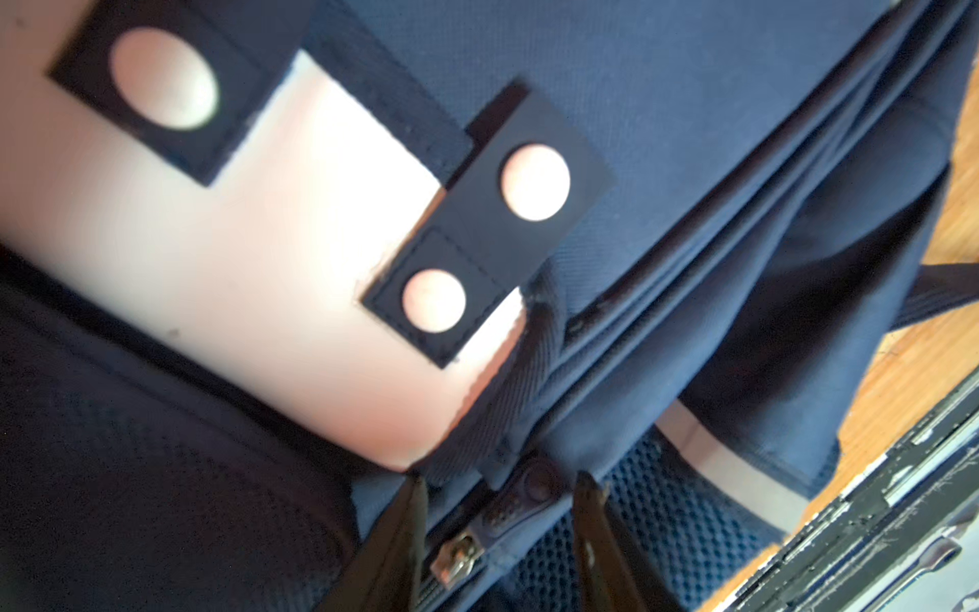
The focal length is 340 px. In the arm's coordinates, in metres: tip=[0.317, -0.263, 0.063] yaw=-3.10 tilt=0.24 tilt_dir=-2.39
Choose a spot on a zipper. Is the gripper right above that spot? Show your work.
Zipper: pixel (532, 489)
Going straight down, the gripper lands at: (493, 490)
Gap right in the picture ≈ 0.010 m
Gap up in the picture ≈ 0.000 m
Picture right, in the arm's axes = (cos(yaw), sin(yaw)) = (cos(-3.10), sin(-3.10)) = (-0.999, -0.042)
Picture up, in the arm's axes = (-sin(yaw), cos(yaw)) = (0.042, -0.999)
Move = gap right * picture right + gap up * picture up = 0.010 * (-0.999, -0.042) + 0.000 * (0.042, -0.999) = (-0.010, 0.000) m
New position = tip + move = (0.317, -0.263) + (-0.010, 0.000) = (0.307, -0.263) m
Distance to move = sqrt((-0.010)^2 + 0.000^2) = 0.010 m
Lined up (within 0.02 m)? 0.010 < 0.02, so yes
